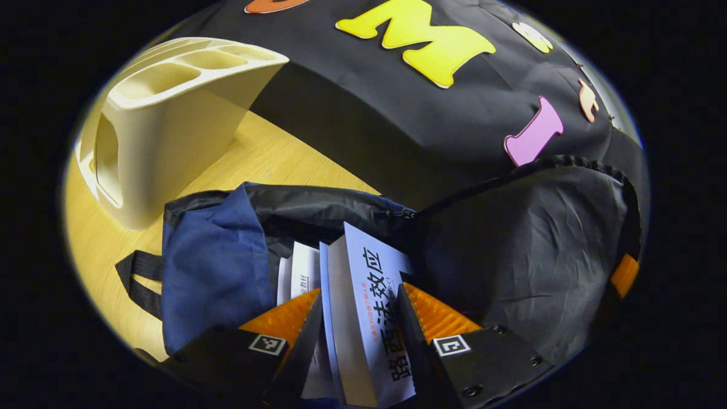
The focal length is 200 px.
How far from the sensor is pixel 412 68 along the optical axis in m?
0.323

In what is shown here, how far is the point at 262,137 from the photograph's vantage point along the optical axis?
0.354m

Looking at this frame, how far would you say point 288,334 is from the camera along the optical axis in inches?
2.72

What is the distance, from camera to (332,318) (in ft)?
0.352

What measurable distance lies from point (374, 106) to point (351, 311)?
0.424 m

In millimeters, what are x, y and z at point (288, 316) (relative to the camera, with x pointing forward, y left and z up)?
(87, 42, -71)

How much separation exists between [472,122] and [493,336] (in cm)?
50.4

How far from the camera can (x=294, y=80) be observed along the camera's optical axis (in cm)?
33.4

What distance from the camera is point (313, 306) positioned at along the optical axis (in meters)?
0.103

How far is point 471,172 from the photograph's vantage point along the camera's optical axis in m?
0.463

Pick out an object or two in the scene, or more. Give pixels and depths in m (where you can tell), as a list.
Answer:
- cream bookshelf [173,117]
- wooden counter [264,154]: 0.331 m
- thick book [363,321]: 0.094 m
- open schoolbag [215,265]: 0.107 m

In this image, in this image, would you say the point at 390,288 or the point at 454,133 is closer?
the point at 390,288

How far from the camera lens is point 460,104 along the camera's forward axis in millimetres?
366

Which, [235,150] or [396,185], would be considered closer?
[235,150]

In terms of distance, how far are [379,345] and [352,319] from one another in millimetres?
25

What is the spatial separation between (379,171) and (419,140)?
137 mm

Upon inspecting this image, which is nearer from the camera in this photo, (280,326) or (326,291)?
(280,326)

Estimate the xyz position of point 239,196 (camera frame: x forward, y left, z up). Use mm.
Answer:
(144, 106, 9)
